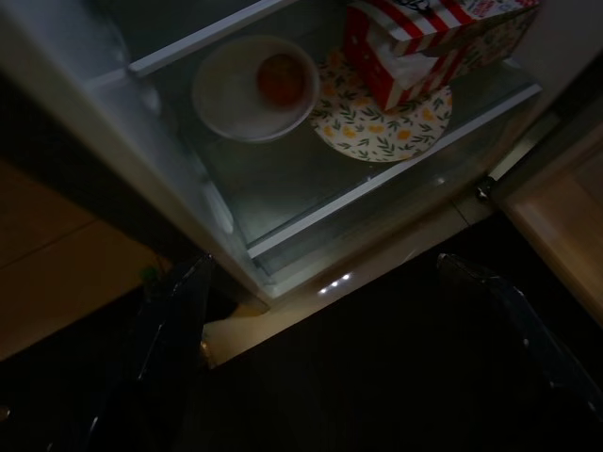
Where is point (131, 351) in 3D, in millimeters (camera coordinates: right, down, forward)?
(-30, 23, 67)

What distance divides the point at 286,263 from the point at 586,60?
47.0 centimetres

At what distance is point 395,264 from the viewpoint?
72.6cm

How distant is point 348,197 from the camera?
18.28 inches

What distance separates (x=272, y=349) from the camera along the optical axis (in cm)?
68.5

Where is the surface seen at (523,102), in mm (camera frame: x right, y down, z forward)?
(283, -156, 497)

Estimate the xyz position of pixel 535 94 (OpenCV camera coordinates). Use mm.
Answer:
(299, -166, 497)

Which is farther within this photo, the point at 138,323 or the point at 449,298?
the point at 449,298

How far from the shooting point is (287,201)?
0.48 m

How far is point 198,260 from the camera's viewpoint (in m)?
0.10

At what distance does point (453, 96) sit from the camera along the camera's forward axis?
499mm

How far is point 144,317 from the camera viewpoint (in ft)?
0.24

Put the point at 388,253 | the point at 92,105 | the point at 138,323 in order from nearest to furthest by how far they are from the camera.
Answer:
the point at 138,323, the point at 92,105, the point at 388,253

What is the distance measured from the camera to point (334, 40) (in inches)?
20.69

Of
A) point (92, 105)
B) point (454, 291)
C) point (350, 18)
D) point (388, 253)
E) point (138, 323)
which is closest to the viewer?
point (138, 323)

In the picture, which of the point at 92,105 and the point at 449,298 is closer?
the point at 449,298

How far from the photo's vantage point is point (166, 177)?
220 millimetres

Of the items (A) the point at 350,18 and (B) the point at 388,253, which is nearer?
(A) the point at 350,18

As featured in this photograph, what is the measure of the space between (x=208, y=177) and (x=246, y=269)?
13.9 cm

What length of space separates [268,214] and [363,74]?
8.35 inches

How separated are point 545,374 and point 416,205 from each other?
0.64 m

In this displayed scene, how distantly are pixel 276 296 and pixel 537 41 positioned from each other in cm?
50.7

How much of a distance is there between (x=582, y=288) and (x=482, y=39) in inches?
17.58
